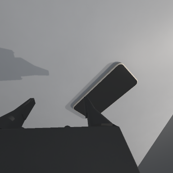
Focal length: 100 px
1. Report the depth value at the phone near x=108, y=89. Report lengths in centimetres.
That's 20.6 cm.
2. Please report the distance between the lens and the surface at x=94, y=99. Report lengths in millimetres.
Somewhere near 214 mm.
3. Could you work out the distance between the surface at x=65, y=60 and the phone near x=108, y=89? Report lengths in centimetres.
Close to 10.5 cm.
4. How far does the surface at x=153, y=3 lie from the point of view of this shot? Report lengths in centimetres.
It's about 15.2 cm away.
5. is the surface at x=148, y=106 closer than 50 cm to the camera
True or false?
true
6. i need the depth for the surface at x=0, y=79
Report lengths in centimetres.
16.9 cm from the camera.
